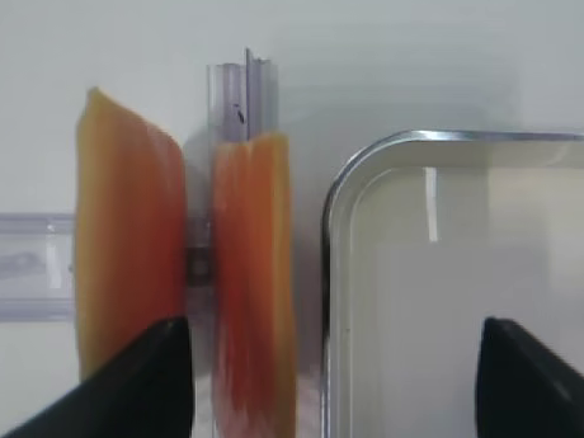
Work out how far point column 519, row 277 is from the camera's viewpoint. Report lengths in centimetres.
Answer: 21.1
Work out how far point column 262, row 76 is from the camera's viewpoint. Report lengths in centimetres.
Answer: 20.2
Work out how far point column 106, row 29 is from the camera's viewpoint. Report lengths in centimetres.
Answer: 20.3
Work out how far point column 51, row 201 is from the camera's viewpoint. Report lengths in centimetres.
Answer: 20.7
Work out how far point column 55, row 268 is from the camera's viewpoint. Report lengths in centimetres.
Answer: 20.9
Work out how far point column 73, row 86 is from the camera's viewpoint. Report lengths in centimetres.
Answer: 20.5
